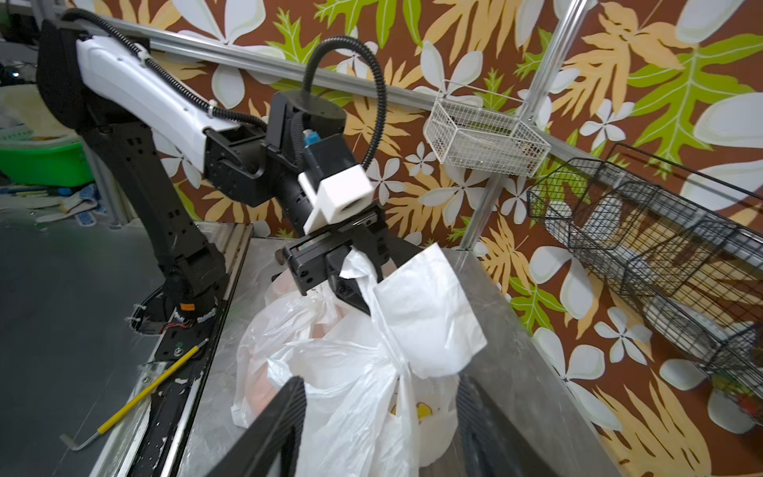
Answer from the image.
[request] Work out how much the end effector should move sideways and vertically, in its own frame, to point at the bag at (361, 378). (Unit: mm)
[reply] Left by 15 mm; down by 93 mm.
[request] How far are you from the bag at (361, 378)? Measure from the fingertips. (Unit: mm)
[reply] 120 mm.
